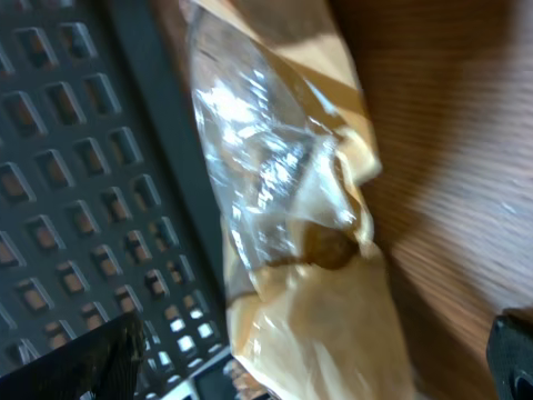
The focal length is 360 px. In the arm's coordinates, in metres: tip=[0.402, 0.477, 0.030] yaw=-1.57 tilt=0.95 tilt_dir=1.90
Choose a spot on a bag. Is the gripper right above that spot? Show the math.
Bag: pixel (299, 222)
Where the gripper would land: (418, 262)
Offset right in the image ≈ -0.027 m
Offset up in the image ≈ 0.011 m
Image right, in the arm's axes = (cos(yaw), sin(yaw)) = (cos(-1.57), sin(-1.57)) = (0.001, -1.000)
Image up, in the arm's axes = (-sin(yaw), cos(yaw)) = (1.000, 0.001)
Move = offset right × image right + offset up × image up = -0.027 × (0.001, -1.000) + 0.011 × (1.000, 0.001) = (0.011, 0.027) m
Target = tip + move = (0.402, 0.477) + (0.011, 0.027) = (0.413, 0.504) m
Length of the move = √(0.011² + 0.027²) = 0.029 m
Lined up (within 0.02 m)? 0.029 ≥ 0.02, so no
